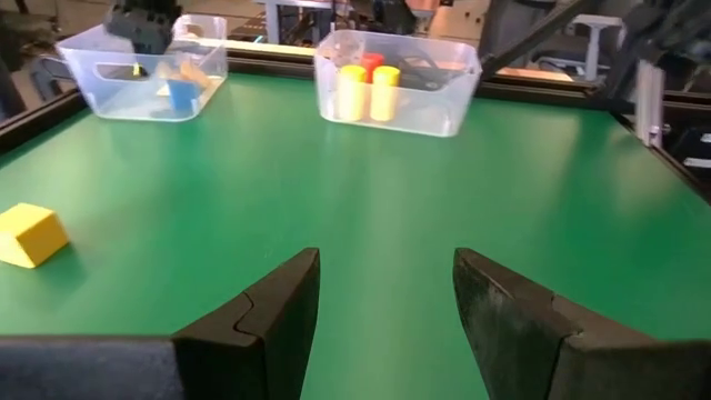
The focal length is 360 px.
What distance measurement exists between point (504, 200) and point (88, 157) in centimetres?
42.3

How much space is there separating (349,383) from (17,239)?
0.235m

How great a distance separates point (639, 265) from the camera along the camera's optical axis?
291 millimetres

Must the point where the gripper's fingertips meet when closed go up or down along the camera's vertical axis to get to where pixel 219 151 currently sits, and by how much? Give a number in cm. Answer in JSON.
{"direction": "up", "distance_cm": 7.5}

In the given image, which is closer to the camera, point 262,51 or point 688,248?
point 688,248

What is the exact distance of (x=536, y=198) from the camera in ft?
1.170

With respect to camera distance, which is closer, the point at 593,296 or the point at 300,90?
the point at 593,296

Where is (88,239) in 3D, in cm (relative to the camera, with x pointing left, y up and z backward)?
(20.8, -2.8, -27.6)

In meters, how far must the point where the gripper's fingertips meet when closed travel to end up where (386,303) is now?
0.146

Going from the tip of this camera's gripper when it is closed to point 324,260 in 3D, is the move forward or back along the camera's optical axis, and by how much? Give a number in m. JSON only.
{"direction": "forward", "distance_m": 0.165}

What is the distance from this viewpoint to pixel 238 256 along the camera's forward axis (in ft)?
0.894

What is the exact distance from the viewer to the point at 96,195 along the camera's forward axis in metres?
0.319

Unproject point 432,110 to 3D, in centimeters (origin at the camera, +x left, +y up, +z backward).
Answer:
(-8.8, 10.9, -42.2)

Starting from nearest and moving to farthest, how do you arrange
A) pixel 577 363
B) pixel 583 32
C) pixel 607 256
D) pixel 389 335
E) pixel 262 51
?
1. pixel 577 363
2. pixel 389 335
3. pixel 607 256
4. pixel 262 51
5. pixel 583 32

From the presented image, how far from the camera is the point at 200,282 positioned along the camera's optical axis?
250mm

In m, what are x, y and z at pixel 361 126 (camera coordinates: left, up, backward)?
(-0.005, 0.097, -0.453)

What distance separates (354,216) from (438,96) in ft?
0.614

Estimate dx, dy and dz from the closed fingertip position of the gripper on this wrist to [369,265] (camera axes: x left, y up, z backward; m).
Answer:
(0.001, -0.027, -0.164)

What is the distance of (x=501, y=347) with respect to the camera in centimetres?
7.8

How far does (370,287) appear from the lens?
0.257 m

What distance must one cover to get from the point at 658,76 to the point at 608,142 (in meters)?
0.127

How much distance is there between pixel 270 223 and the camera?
30.3 cm

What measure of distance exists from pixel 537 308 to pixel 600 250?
0.953ft

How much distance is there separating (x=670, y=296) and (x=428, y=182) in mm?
211

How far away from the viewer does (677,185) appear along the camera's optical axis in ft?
1.292

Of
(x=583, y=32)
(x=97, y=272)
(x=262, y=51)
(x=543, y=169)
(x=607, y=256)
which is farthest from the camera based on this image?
(x=583, y=32)

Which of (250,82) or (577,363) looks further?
(250,82)
